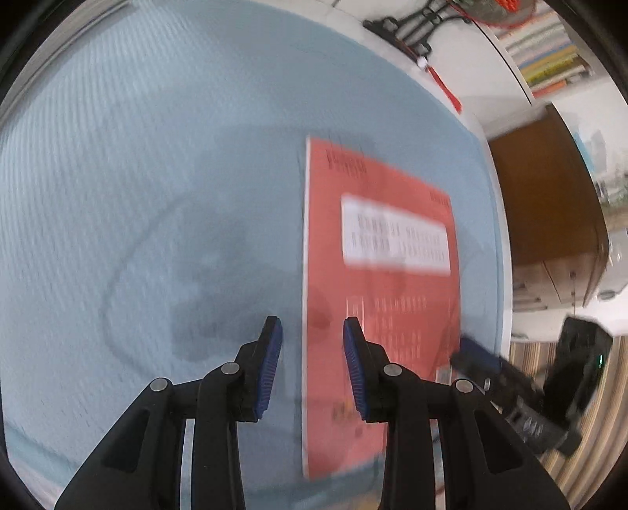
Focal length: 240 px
> how far away is the blue mat at (156, 195) from the camera in this shot
A: 6.9cm B: 10.0cm
B
> So how far away from us is pixel (355, 250) in this picture?
A: 33.1cm B: 22.4cm C: 15.1cm
C
> What's the length of the vector from the thin red book at (376, 314) to the blue mat at (156, 195)?
A: 14.6cm B: 21.8cm
A
> So how far away from us is the thin red book at (376, 314) in this picture?
A: 7.7cm B: 15.2cm C: 30.0cm D: 3.9cm
B
> How far is pixel (355, 250) from pixel (367, 215)?
A: 2.8cm B: 6.1cm C: 13.5cm D: 29.6cm
A
> Which is the more faraway one, pixel (463, 263) or pixel (382, 150)?
A: pixel (463, 263) B: pixel (382, 150)
A
> How much distance separates the camera from pixel (431, 412)?
A: 3.5cm B: 1.1cm C: 2.0cm D: 6.2cm
D
